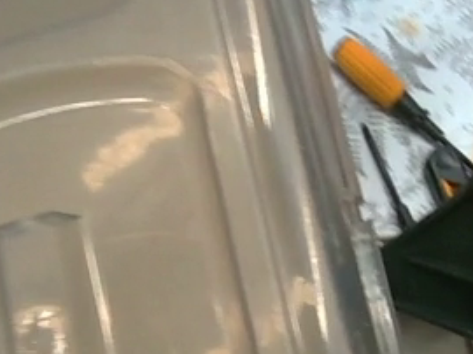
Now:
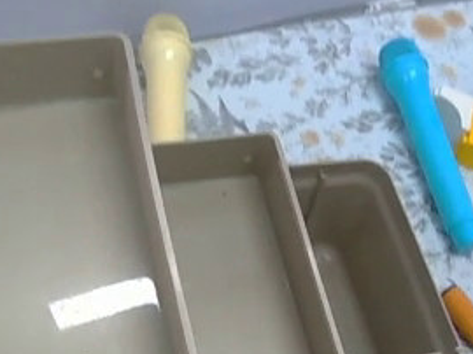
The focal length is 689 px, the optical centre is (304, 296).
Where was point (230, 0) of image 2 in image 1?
out of view
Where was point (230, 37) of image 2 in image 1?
out of view
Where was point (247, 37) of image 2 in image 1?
out of view
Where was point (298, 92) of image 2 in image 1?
out of view
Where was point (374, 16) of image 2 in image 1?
out of view
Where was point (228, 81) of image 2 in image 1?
out of view
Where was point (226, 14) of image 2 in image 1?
out of view
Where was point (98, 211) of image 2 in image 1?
out of view
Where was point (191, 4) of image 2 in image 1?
out of view
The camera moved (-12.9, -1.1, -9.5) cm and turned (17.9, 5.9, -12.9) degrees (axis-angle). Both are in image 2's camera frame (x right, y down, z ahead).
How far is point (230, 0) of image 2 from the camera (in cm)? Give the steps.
Match in image 1: out of view, so can't triangulate
Estimated depth ≈ 67.8 cm
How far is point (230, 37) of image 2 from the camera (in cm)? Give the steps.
Match in image 1: out of view, so can't triangulate
Estimated depth ≈ 69.9 cm
